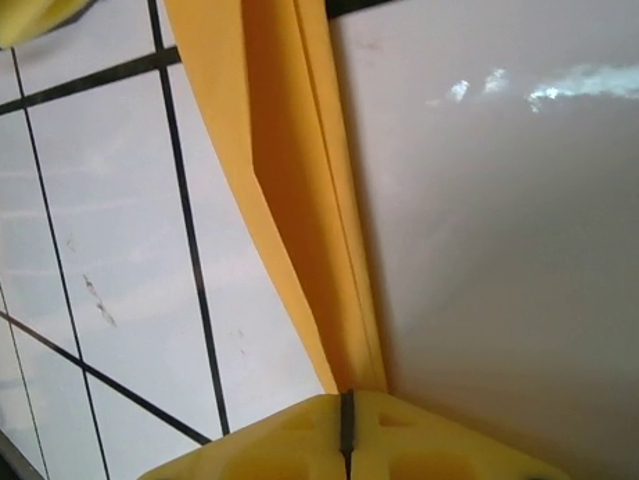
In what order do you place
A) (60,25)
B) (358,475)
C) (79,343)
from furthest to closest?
1. (79,343)
2. (60,25)
3. (358,475)

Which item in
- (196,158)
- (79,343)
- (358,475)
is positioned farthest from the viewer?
(79,343)

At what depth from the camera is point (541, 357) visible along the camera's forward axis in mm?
73

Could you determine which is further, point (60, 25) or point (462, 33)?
point (60, 25)

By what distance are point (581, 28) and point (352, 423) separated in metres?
0.06

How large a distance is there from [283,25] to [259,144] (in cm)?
2.0

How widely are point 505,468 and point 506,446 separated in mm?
13

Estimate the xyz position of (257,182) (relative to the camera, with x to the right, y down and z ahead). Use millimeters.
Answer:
(-11, -10, 96)

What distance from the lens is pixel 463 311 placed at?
3.15 inches

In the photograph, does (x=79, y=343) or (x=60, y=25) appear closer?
(x=60, y=25)

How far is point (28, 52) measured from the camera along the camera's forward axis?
0.591ft

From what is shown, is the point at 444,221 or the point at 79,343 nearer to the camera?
the point at 444,221

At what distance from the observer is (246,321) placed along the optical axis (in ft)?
0.41

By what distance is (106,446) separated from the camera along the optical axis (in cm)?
22.1

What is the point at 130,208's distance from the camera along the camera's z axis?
15.2cm

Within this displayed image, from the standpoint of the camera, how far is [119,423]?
20.3 centimetres

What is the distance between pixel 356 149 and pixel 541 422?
0.05 meters

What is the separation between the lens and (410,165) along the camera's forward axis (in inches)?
3.16

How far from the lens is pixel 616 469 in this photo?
0.07 metres

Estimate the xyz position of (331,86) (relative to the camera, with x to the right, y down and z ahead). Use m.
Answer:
(0.002, -0.024, 0.083)

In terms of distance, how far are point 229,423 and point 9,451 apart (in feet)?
1.03

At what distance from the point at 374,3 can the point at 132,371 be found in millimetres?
146

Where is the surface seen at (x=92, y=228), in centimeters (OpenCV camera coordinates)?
(-7.2, -0.4, 17.6)
